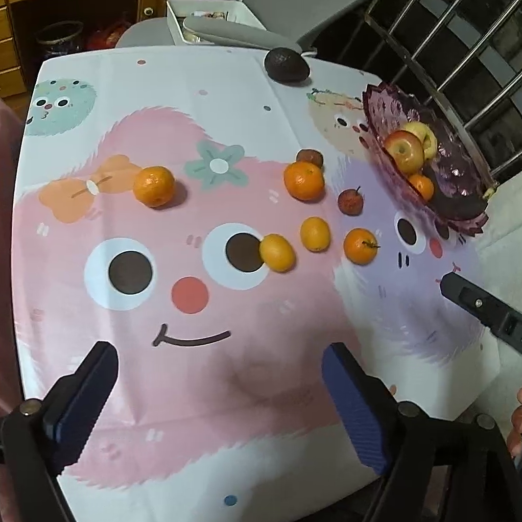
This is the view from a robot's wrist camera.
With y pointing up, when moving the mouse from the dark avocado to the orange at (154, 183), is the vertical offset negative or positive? negative
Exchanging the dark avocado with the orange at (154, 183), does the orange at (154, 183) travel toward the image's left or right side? right
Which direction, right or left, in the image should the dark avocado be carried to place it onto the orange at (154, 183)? left
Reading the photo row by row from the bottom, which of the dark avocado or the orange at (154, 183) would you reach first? the orange
